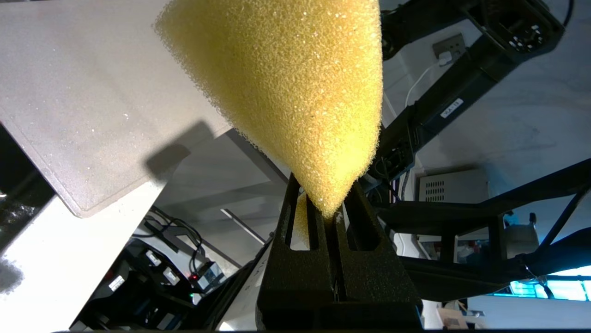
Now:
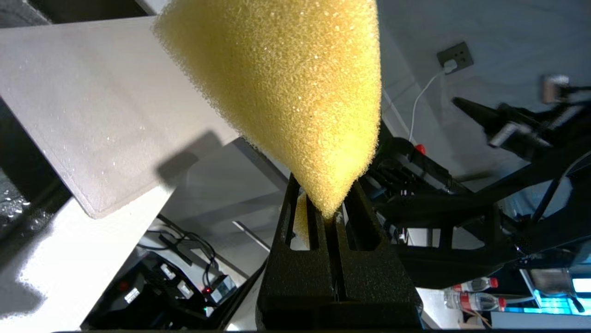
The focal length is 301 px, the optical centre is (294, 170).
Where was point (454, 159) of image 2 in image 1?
[441, 151]
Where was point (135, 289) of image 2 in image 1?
[119, 277]
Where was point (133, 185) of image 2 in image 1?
[121, 181]
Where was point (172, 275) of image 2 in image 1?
[158, 262]
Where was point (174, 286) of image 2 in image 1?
[159, 273]
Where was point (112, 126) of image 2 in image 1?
[98, 117]
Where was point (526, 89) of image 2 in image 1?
[517, 85]
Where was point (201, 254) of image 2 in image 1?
[187, 240]
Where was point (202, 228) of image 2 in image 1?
[189, 214]
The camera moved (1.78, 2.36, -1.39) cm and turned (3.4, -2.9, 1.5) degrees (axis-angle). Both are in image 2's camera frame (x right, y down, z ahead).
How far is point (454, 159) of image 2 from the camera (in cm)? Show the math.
Match in image 1: (441, 151)
Lens distortion: small
With the camera's turn undone = (441, 151) rotated by (-3.4, 2.9, -1.5) degrees = (460, 164)
Parallax in x = 460 − 454 = 6 px, too small to triangulate
Depth by eye ≈ 125.3 cm
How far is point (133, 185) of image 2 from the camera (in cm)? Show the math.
Match in image 1: (121, 181)
Lens distortion: small
With the camera's turn undone = (121, 181) rotated by (-3.4, 2.9, -1.5) degrees = (141, 203)
Parallax in y = 203 − 185 = 18 px
Pixels from centre = 203 − 170 = 33 px
Depth = (focal length × move down − pixels from centre × move ahead) ÷ parallax = (301 × 2.36 − 33 × (-1.39)) ÷ 18 = (710.36 − (-45.87)) ÷ 18 = 756.23 ÷ 18 = 42.0 cm
